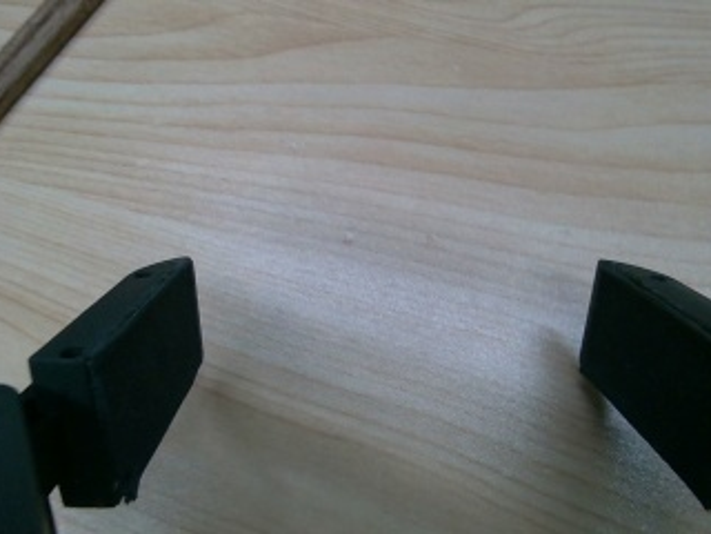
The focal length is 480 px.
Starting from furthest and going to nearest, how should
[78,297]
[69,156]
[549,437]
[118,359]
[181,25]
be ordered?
[181,25] > [69,156] > [78,297] > [549,437] > [118,359]

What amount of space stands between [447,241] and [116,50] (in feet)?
0.43

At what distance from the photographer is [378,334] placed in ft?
0.36

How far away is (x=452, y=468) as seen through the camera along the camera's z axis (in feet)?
0.32

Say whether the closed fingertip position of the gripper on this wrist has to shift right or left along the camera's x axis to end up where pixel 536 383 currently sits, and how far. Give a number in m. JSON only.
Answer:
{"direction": "right", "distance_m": 0.031}

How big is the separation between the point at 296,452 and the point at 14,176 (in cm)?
11.5

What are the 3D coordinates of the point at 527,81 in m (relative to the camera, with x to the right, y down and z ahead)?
(0.052, -0.056, 0.147)

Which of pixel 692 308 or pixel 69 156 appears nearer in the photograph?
pixel 692 308

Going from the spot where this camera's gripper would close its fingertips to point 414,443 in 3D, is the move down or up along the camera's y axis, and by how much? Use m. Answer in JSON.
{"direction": "down", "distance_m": 0.030}

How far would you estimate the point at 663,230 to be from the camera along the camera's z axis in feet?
0.39

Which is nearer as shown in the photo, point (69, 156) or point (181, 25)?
point (69, 156)

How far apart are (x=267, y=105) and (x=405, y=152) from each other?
0.150 ft

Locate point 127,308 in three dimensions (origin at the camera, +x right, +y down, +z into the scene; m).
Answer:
(-0.033, 0.006, 0.070)

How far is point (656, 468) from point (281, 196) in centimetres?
10.5

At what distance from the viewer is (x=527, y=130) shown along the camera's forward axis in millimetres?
137

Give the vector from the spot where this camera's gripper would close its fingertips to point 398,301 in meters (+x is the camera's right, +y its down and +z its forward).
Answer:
(0.003, 0.002, 0.002)

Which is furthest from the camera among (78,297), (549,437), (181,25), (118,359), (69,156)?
(181,25)

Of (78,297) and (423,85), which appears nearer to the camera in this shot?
(78,297)

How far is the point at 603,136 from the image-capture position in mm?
135

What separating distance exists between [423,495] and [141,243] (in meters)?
0.09

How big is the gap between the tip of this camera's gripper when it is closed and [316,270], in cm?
1.9

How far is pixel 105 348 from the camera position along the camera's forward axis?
62 millimetres

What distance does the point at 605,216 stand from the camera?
123mm

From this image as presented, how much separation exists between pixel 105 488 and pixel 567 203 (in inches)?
4.60

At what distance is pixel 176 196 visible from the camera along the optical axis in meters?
0.13

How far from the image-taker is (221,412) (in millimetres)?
104

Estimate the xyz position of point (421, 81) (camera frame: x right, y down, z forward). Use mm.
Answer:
(20, -57, 149)
